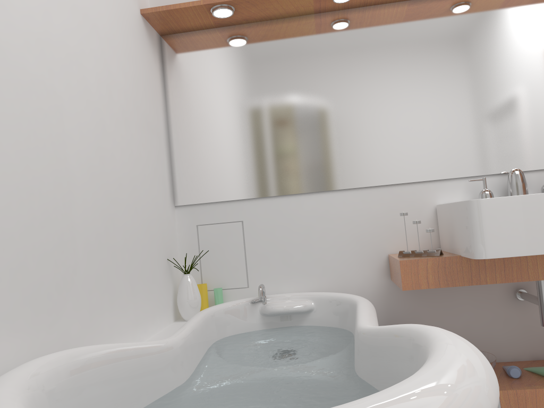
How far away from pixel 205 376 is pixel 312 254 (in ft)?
3.09

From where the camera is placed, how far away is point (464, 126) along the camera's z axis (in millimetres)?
2240

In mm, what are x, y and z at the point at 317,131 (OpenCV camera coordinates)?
(226, -357, 2321)

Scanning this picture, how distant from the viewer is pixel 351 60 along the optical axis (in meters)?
2.31

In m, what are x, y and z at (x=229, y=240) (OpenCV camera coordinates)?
(-0.21, 0.19, 2.36)

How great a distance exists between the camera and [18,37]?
125cm

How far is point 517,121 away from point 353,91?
0.78 meters

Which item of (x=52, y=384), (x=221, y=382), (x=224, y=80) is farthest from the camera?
(x=224, y=80)

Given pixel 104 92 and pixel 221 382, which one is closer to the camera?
pixel 221 382

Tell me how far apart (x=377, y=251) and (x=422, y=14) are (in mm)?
1170

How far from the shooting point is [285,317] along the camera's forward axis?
219 cm

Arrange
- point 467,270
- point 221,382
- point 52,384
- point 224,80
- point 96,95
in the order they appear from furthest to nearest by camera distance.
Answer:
point 224,80
point 467,270
point 96,95
point 221,382
point 52,384

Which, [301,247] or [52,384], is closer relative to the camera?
[52,384]

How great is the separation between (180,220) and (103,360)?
1240 millimetres

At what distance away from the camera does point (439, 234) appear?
2.23m

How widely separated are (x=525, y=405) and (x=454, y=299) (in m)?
0.53

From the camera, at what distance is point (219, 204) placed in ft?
7.80

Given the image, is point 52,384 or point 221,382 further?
point 221,382

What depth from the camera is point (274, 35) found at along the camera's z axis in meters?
2.36

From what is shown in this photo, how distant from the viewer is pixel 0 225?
1.11 meters

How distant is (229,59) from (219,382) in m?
1.59

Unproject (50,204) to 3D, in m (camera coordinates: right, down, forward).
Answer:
(-0.62, 0.00, 1.32)

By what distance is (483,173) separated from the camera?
2222 mm
